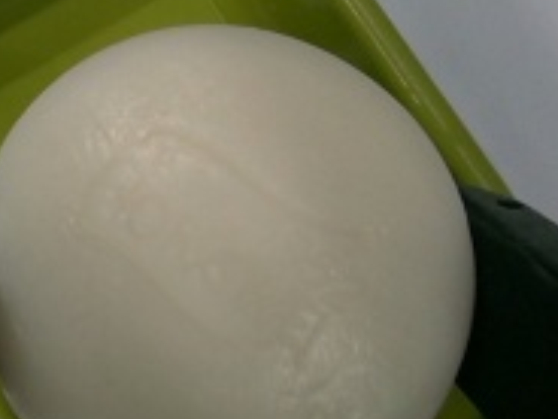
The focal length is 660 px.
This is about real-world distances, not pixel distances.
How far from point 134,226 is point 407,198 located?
0.030 m

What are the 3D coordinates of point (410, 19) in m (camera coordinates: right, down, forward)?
(0.029, -0.043, 0.154)

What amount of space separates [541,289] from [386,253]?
0.017 m

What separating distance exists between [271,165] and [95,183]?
0.063 feet

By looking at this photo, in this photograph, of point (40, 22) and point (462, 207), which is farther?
point (40, 22)

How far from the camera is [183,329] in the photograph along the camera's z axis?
0.069 metres

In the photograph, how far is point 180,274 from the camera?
69 mm

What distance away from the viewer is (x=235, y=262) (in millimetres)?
70

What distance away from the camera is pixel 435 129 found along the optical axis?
0.116 m

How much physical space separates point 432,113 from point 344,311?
2.09 inches

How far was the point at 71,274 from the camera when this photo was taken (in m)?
0.069

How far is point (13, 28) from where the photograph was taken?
12.3 centimetres

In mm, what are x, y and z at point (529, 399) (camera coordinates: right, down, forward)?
(27, 21, 81)

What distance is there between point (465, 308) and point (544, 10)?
4.03 inches

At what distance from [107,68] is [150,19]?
6.6 cm

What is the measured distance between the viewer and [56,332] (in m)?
0.069

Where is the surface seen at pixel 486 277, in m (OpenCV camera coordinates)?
(0.024, 0.008, 0.087)

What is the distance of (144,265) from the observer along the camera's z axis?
6.9 centimetres

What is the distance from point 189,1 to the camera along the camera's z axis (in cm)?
13.8

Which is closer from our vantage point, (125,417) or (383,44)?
(125,417)

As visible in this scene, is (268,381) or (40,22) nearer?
(268,381)
